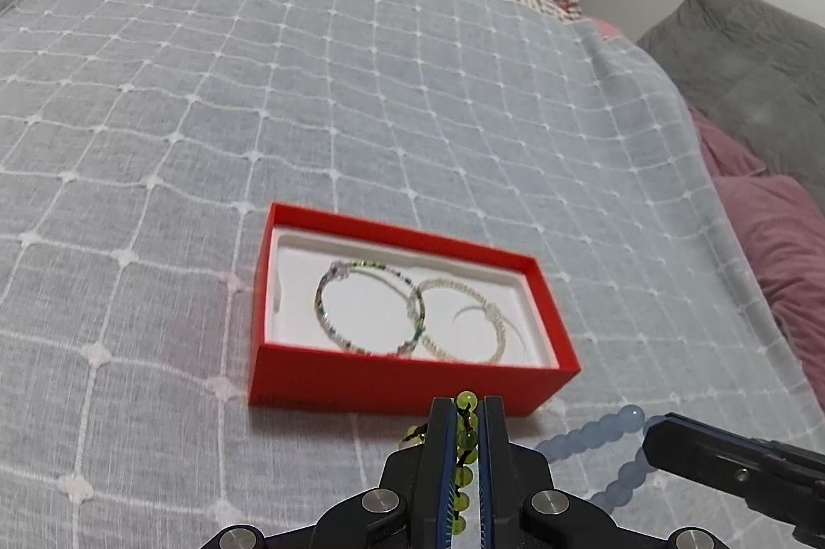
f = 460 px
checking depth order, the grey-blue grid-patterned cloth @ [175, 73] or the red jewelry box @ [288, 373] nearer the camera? the red jewelry box
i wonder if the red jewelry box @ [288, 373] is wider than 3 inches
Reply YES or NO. YES
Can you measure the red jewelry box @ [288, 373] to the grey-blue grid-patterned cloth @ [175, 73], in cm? about 38.1 centimetres
